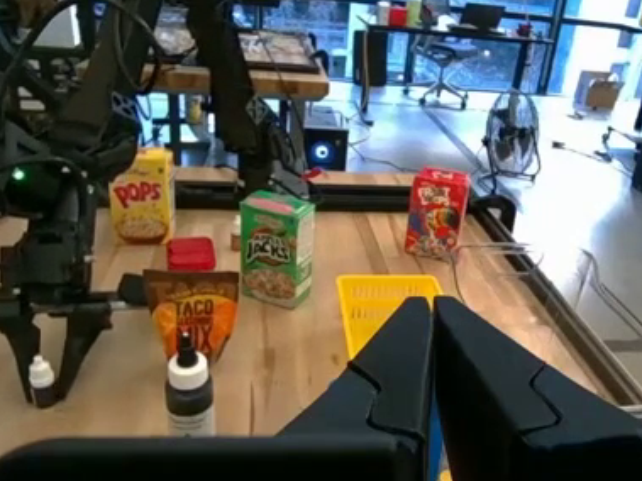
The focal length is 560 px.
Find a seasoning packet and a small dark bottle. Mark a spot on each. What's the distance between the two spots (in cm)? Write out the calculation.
Seasoning packet: pixel (192, 297), depth: about 48.7 cm
Small dark bottle: pixel (192, 414), depth: about 40.3 cm
Offset in the image plane: about 8.1 cm
Depth offset = 48.7 - 40.3 = 8.4 cm
Straight-line distance = sqrt(offset in the image plane^2 + depth offset^2) = sqrt(8.1^2 + 8.4^2) = 11.7 cm
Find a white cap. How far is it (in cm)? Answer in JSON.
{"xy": [41, 373], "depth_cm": 46.6}
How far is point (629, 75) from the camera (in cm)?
466.2
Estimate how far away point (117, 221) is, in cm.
70.9
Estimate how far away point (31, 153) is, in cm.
46.4
